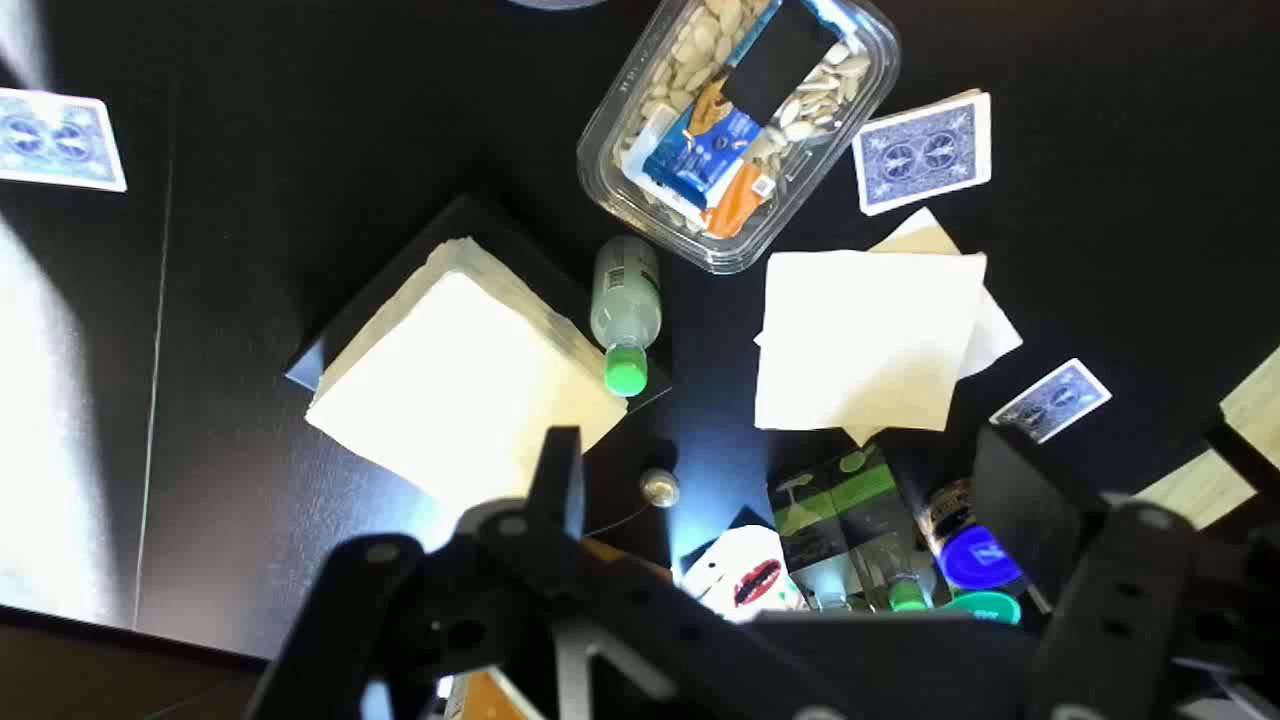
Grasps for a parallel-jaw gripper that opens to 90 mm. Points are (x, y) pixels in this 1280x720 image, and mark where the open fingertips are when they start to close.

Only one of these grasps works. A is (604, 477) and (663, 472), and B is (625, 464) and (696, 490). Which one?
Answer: B

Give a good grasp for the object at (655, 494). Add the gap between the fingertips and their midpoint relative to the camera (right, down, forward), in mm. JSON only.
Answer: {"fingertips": [[621, 471], [695, 492]], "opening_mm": 75, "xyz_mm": [12, 110, 685]}

